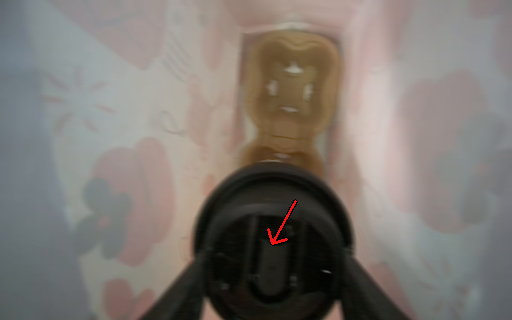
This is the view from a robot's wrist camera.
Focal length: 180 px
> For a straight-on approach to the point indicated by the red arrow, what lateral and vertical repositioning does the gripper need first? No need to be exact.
Right 0.00 m; up 0.02 m.
